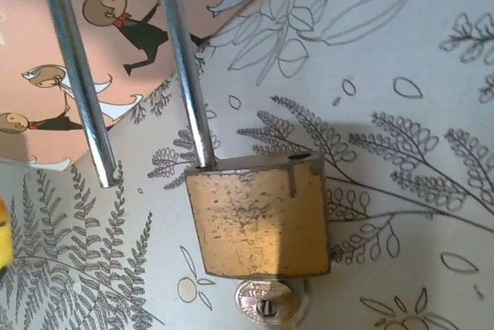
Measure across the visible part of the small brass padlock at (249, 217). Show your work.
Real size ≈ 2.9 cm
Endpoints: (195, 222), (327, 212)
Size in pixels = √((327 - 195)² + (222 - 212)²) = 132 px
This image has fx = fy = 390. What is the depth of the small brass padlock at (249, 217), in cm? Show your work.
Depth = focal length × real size / size in pixels = 390 × 2.9 / 132 = 8.6 cm
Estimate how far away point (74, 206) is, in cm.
17.0
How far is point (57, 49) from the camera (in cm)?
10.0
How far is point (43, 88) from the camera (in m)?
0.112
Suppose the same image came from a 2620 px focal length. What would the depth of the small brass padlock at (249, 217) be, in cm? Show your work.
Depth = focal length × real size / size in pixels = 2620 × 2.9 / 132 = 57.6 cm
